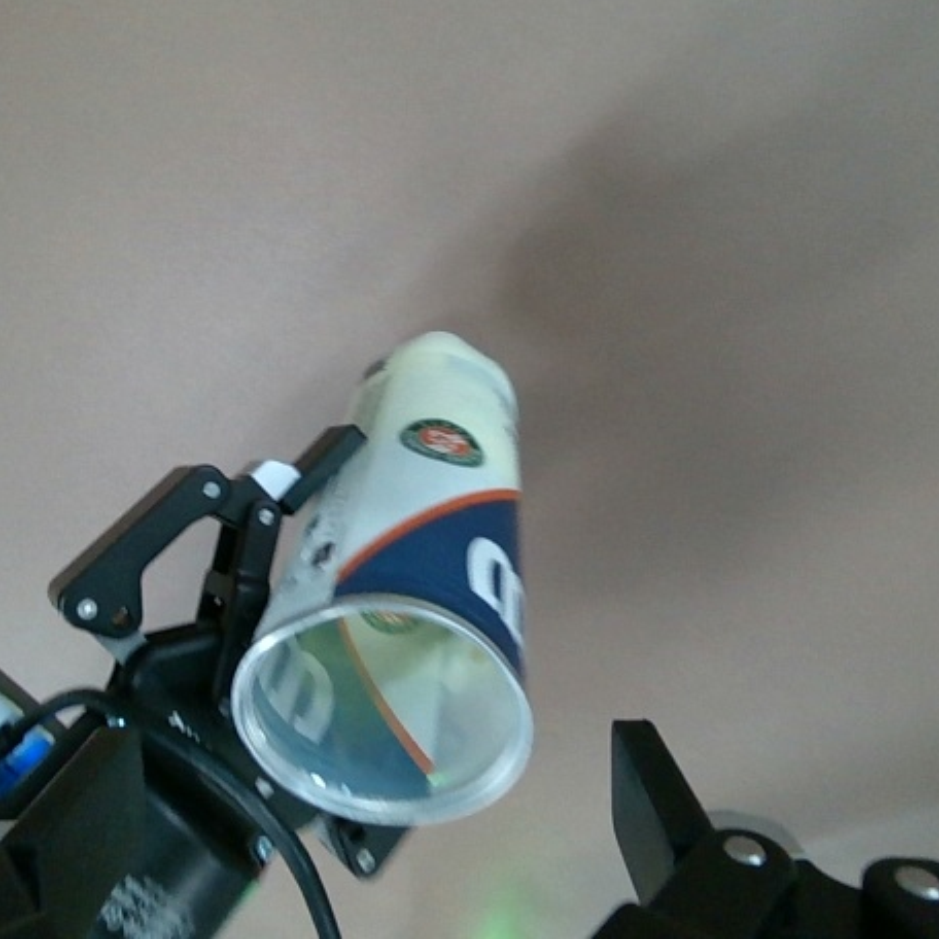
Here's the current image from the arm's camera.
forward gripper travel left to the labelled can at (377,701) (millimeters) = 44
side offset from the fingertips to the labelled can (millimeters) = 3 left
